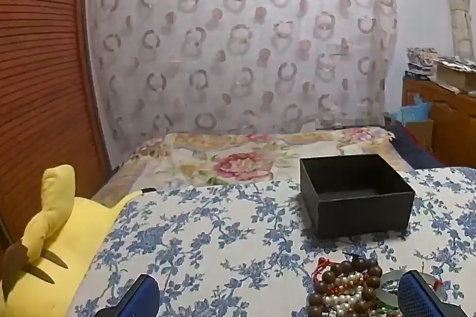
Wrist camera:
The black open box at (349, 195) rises 58 mm from the table.
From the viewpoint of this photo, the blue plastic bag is 1884 mm away.
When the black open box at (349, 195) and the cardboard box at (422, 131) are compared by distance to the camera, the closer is the black open box.
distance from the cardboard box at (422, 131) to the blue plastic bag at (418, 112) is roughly 144 mm
